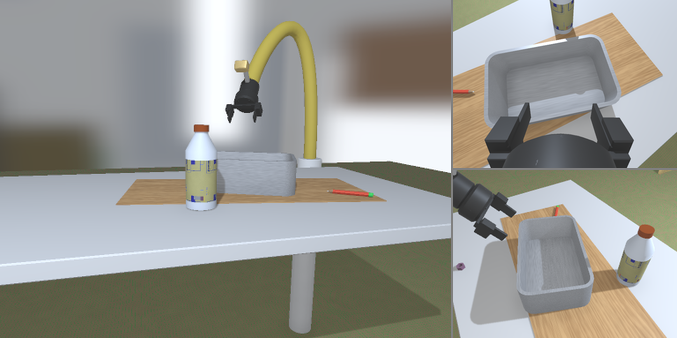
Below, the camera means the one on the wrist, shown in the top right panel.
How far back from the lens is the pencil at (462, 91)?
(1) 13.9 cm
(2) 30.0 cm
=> 2
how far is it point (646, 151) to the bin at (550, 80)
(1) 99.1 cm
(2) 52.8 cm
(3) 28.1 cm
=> 3
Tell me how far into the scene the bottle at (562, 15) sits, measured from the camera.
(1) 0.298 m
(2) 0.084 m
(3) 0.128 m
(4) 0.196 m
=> 1
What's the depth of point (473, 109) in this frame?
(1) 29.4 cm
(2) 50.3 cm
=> 1
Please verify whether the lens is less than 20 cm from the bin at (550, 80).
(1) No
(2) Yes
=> 1
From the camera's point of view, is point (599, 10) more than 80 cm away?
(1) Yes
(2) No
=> 2
